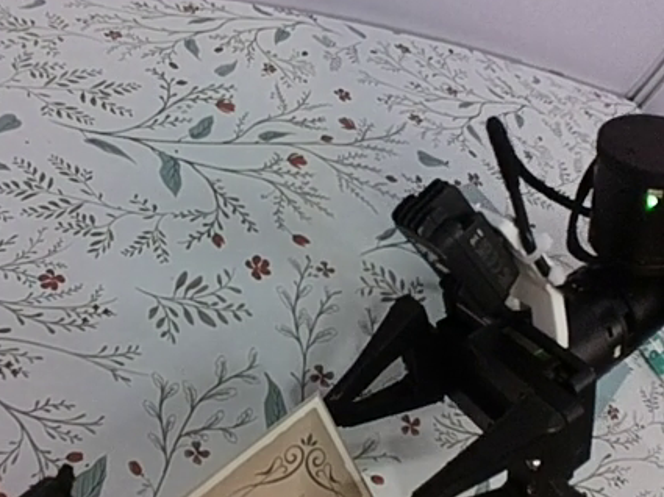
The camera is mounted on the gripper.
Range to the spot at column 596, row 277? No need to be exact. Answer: approximately 25 cm
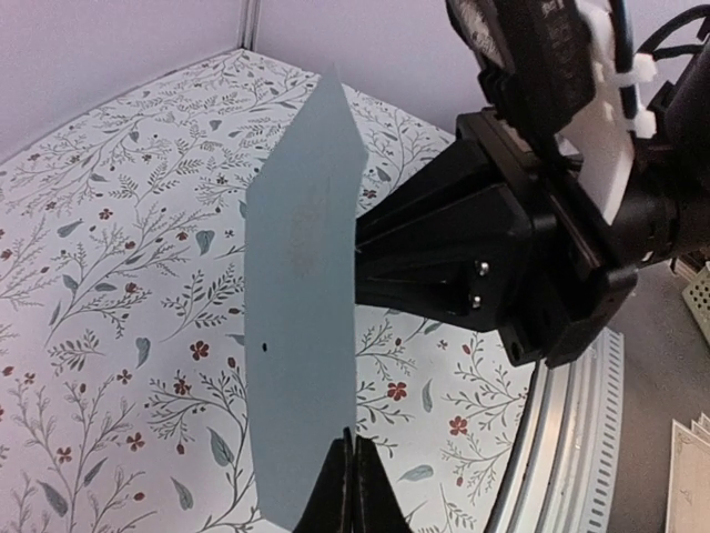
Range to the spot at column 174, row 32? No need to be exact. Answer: approximately 56 cm
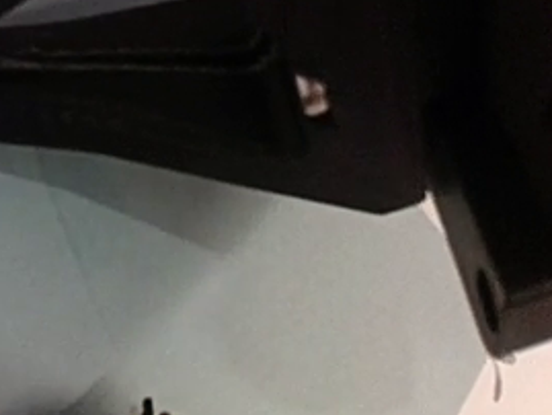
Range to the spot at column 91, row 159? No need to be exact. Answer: approximately 11 cm
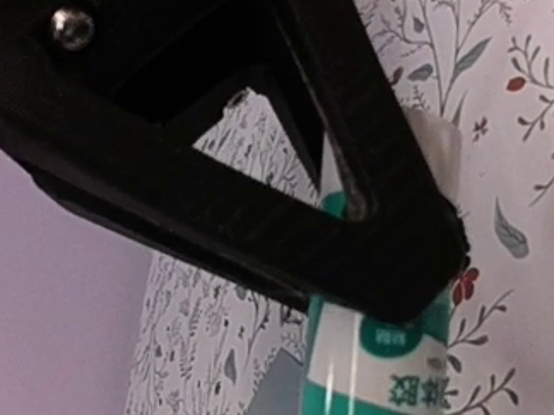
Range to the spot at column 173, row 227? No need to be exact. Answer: approximately 8 cm
